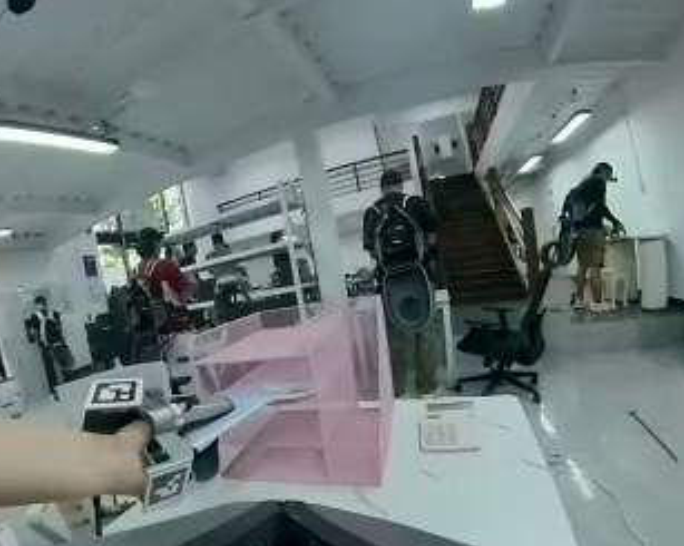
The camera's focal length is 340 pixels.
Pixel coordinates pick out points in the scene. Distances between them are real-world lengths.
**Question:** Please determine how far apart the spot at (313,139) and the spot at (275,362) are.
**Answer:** About 3.32m.

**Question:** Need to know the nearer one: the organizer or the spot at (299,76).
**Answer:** I'd say the organizer.

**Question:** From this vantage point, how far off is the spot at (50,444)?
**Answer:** About 0.20m.

